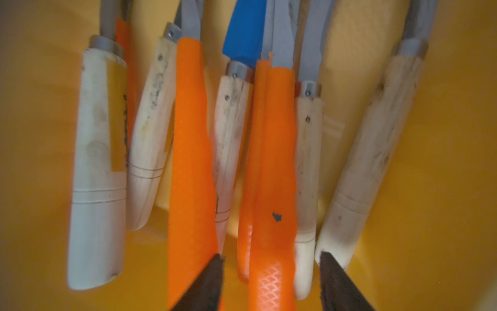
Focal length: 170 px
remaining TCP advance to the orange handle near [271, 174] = 22 mm
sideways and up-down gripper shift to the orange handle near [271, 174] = 5 mm right; 37 mm up
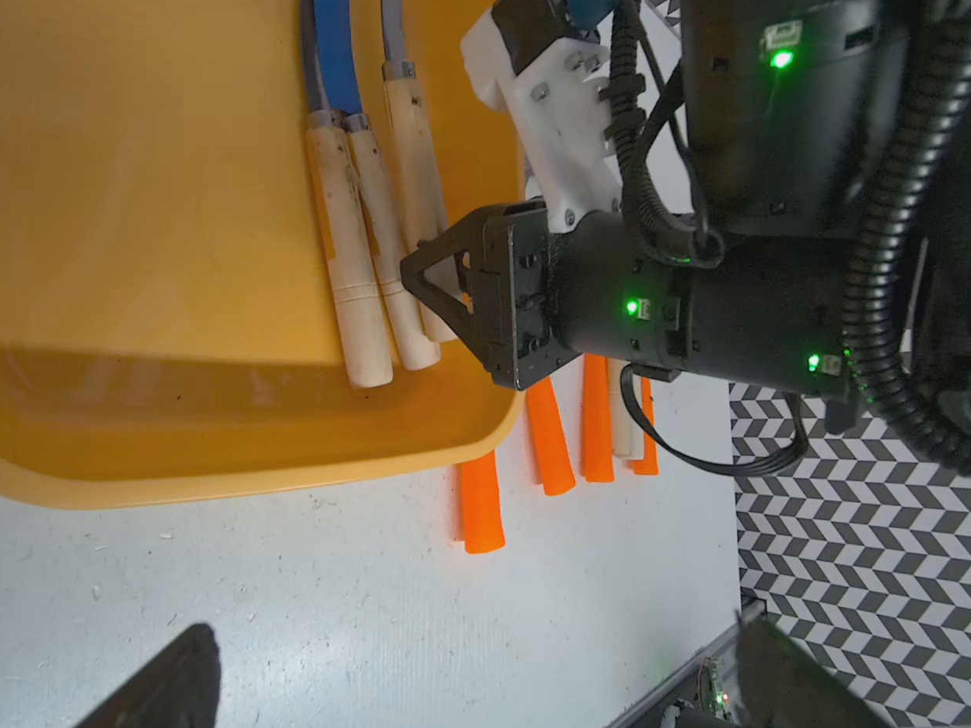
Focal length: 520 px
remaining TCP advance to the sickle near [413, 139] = 232 mm
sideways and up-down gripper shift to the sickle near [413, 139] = 11 mm left; 46 mm up
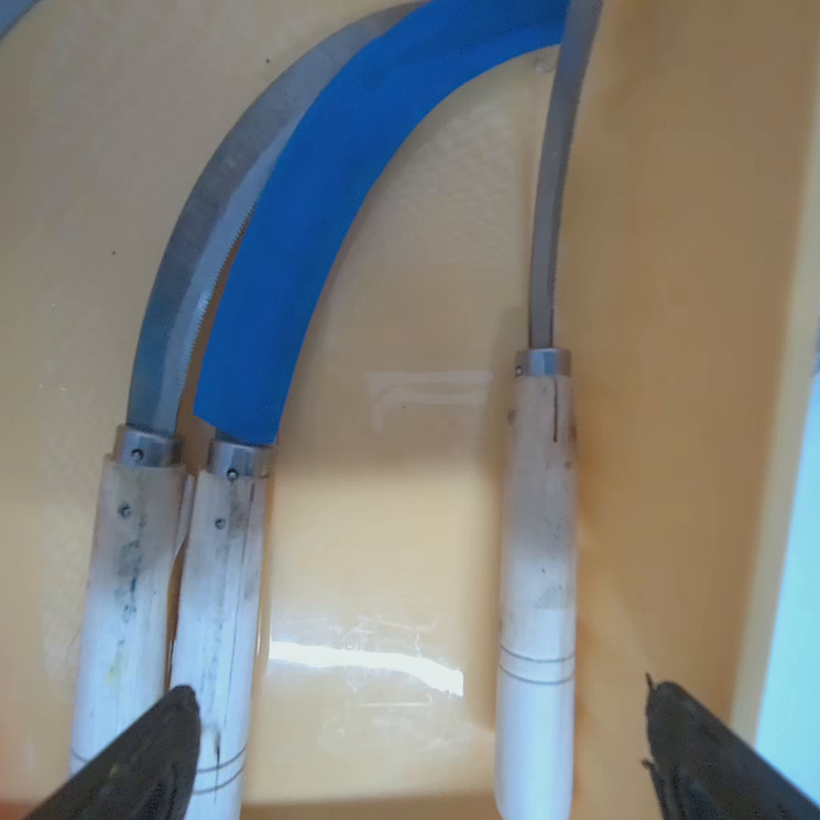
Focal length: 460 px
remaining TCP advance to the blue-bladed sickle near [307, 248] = 72 mm
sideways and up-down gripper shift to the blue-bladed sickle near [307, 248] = 21 mm left; 72 mm up
